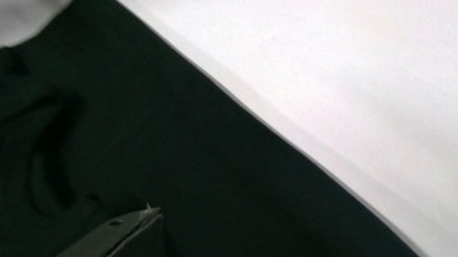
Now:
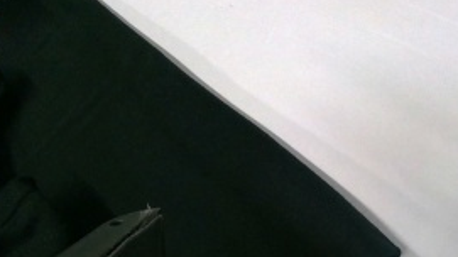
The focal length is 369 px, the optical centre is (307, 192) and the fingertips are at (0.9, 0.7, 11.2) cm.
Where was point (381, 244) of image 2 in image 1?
out of view
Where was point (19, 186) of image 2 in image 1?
[88, 203]
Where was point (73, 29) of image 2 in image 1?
[124, 52]
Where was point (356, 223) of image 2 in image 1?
[400, 251]
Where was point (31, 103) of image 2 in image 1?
[84, 121]
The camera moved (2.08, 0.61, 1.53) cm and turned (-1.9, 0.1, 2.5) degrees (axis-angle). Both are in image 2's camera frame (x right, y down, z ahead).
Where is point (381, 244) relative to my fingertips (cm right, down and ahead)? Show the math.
Match in image 1: out of view, so can't triangulate
Depth ≈ 13.2 cm
Right of the camera = (x - centre x) · depth / focal length = (381 - 307) · 13.2 / 369 = 2.6 cm
Down from the camera = (y - centre y) · depth / focal length = (244 - 192) · 13.2 / 369 = 1.9 cm
Offset = (right, down, depth) - fingertips = (2.6, 1.9, 13.2) - (0.9, 0.7, 11.2) = (1.7, 1.2, 2.0) cm
Would the fingertips close on that exact spot? maybe
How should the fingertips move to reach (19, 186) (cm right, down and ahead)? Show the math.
Match in image 1: (88, 203)
Lens distortion: small
With the camera's turn undone = (88, 203) rotated by (1.9, -0.1, -2.5) degrees = (88, 200)
Disparity in x = 88 - 19 = 69 px
Pixels from centre = 88 - 307 = -219 px
Depth = (focal length · move right - pixels from centre · move ahead) / disparity = (369 · 2.08 - (-219) · 1.53) / 69 = (767.52 - (-335.07)) / 69 = 1102.59 / 69 = 16.0 cm
Right of the camera ≈ -12.7 cm
Down from the camera ≈ -0.3 cm
Offset = (right, down, depth) - fingertips = (-12.7, -0.3, 16.0) - (0.9, 0.7, 11.2) = (-13.6, -1.0, 4.8) cm
Would the fingertips close on that exact spot? no
